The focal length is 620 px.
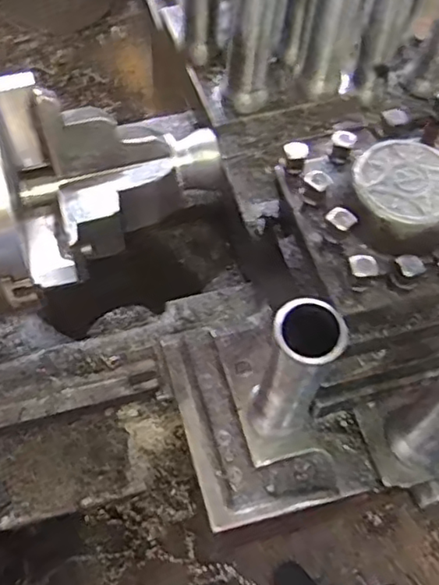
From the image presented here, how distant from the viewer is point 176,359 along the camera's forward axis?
0.637 metres

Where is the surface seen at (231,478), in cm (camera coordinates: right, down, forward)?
(1.1, 17.4, 59.1)

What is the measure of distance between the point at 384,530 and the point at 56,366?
3.325ft

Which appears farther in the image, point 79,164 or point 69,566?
point 69,566

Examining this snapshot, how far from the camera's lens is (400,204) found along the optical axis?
1.565 feet

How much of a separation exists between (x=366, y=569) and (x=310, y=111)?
1.020 m

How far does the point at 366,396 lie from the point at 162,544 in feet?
2.996

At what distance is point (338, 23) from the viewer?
67.3cm

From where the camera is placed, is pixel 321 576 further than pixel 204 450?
Yes

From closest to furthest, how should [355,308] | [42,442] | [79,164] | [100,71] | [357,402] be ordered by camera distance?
[355,308] → [79,164] → [357,402] → [42,442] → [100,71]

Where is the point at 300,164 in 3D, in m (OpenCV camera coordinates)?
(0.068, -0.107, 0.530)

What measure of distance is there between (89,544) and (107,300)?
0.594 metres

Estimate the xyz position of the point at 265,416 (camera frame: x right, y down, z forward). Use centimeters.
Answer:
(4.1, 11.2, 57.2)

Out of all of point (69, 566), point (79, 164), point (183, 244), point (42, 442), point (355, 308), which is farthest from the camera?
point (69, 566)

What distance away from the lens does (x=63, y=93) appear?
1931 millimetres

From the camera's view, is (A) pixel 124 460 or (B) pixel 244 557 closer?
(A) pixel 124 460

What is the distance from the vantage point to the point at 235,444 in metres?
0.605

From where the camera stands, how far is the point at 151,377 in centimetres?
65.6

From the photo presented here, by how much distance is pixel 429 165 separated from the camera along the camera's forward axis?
0.494 m

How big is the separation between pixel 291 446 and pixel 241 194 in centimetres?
28.0

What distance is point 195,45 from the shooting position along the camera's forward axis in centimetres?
75.2

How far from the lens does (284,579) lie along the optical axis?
1323 mm

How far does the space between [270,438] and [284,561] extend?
33.83 inches
